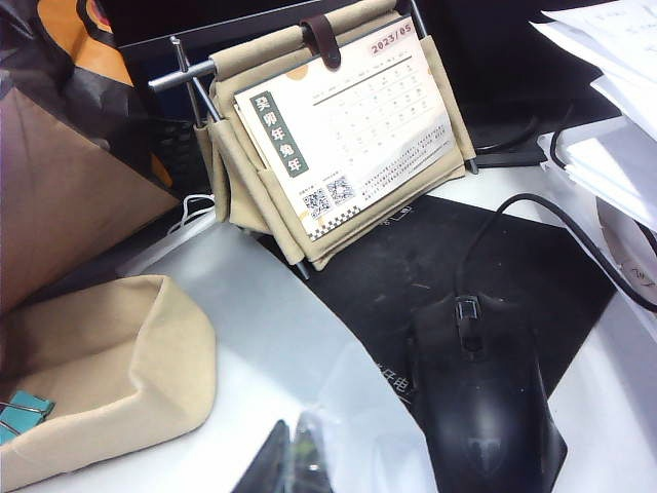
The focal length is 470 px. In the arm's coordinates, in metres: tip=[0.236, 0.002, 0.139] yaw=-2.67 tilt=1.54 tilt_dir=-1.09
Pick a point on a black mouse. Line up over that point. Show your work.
Black mouse: pixel (482, 400)
Spot straight below the gripper: below the image
Offset right in the image: about 0.052 m
Offset up in the image: about 0.072 m
Image right, in the arm's axes = (cos(yaw), sin(yaw)) = (cos(-2.67), sin(-2.67)) = (-0.891, -0.454)
Image up, in the arm's axes = (-sin(yaw), cos(yaw)) = (0.454, -0.891)
Move = offset right * image right + offset up * image up = 0.052 * (-0.891, -0.454) + 0.072 * (0.454, -0.891) = (-0.014, -0.088) m
Target = tip + move = (0.236, 0.002) + (-0.014, -0.088) = (0.222, -0.086) m
Distance to move = sqrt((-0.014)^2 + (-0.088)^2) = 0.089 m
Already lined up (within 0.02 m)? 0.089 >= 0.02, so no
